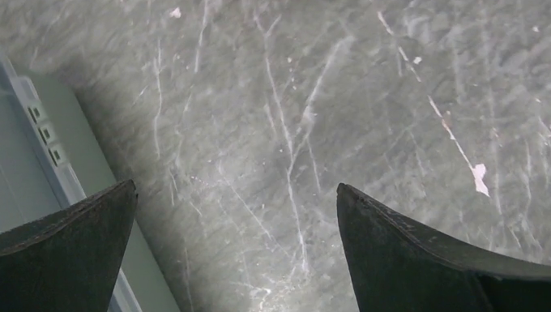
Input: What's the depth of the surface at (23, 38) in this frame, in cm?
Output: Around 38.8 cm.
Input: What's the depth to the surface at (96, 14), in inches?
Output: Around 15.0 in.
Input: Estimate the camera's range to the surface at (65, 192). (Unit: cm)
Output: Around 27.3 cm.
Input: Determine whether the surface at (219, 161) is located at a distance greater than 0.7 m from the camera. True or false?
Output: False.
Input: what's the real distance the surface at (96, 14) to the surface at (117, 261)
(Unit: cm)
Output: Around 35.6 cm.
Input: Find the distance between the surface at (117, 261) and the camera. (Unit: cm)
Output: Around 12.6 cm.
